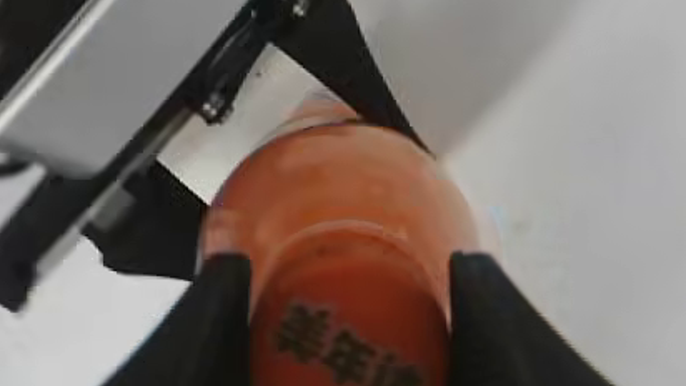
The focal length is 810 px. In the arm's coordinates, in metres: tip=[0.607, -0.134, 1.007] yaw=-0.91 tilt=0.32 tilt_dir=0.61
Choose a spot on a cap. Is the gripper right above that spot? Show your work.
Cap: at (347, 353)
Going straight down, the gripper lands at: (352, 320)
Gap right in the picture: about -0.001 m
Gap up in the picture: about -0.002 m
Picture right, in the arm's axes = (cos(yaw), sin(yaw)) = (cos(-0.91), sin(-0.91)) = (0.614, -0.790)
Picture up, in the arm's axes = (-sin(yaw), cos(yaw)) = (0.790, 0.614)
Move = gap right * picture right + gap up * picture up = -0.001 * (0.614, -0.790) + (-0.002) * (0.790, 0.614) = (-0.002, 0.000) m
Goal = tip + move = (0.607, -0.134) + (-0.002, 0.000) = (0.605, -0.134) m
Length of the move = sqrt((-0.002)^2 + 0.000^2) = 0.002 m
Lined up (within 0.02 m)? 0.002 < 0.02, so yes
